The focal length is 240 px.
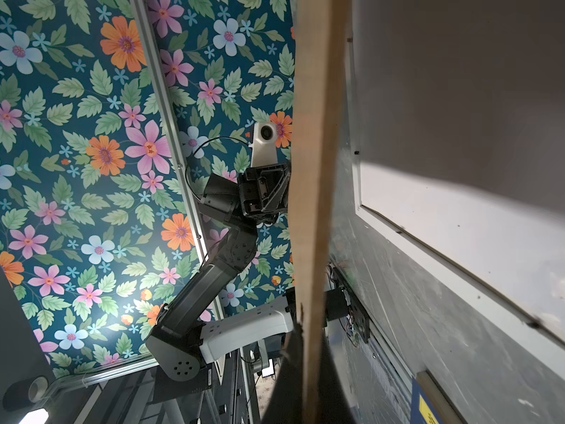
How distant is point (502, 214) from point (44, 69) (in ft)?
3.236

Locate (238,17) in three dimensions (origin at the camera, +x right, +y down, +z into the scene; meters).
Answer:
(-0.122, -0.524, 0.681)

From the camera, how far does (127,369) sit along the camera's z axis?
2.934ft

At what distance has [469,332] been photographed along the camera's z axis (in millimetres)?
216

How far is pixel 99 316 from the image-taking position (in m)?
0.868

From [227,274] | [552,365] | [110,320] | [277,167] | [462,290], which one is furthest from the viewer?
[110,320]

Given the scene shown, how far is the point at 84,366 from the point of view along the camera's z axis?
90.8 cm

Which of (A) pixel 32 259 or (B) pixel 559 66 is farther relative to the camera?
(A) pixel 32 259

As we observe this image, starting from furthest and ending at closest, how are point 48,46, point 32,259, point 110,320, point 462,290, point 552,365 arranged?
point 110,320 > point 32,259 > point 48,46 > point 462,290 > point 552,365

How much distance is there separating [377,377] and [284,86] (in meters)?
0.758

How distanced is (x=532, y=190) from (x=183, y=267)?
0.894 m

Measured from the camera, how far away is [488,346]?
0.644 ft

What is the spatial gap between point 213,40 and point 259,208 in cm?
57.4

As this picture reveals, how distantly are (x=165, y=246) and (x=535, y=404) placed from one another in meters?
0.878

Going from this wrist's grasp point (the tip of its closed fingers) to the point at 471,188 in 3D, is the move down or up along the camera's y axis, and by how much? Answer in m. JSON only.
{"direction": "up", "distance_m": 0.066}

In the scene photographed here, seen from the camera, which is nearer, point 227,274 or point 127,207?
point 227,274

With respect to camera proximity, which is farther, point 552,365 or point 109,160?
point 109,160

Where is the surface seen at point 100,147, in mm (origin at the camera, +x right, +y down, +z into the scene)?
(-518, -174, 731)

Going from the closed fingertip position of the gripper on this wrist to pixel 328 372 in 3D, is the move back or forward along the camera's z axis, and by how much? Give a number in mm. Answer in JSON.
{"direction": "back", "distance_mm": 26}

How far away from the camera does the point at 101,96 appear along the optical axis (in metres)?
0.697

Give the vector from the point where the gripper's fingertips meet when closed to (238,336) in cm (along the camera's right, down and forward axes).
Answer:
(-9.5, 19.3, 41.3)

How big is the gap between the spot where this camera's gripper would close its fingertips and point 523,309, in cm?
17.4

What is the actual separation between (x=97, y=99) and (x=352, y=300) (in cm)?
83.4

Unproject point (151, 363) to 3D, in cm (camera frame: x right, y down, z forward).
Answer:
(-45.0, 49.5, 89.2)

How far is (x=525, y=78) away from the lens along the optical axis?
12.8 centimetres

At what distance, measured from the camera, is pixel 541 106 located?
0.122 m

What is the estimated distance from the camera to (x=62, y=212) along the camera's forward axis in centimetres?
76.8
